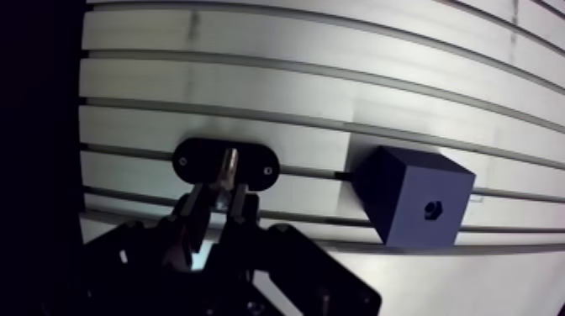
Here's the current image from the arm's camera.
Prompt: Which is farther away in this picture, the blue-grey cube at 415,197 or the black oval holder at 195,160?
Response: The black oval holder.

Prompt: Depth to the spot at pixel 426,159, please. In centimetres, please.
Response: Around 27.4 cm.

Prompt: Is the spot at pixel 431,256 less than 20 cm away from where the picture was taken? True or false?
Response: False.

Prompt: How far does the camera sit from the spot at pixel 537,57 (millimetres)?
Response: Around 280 mm.

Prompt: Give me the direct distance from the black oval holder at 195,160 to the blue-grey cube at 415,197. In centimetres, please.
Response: Around 20.1 cm.

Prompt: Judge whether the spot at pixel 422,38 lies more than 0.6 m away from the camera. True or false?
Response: False.

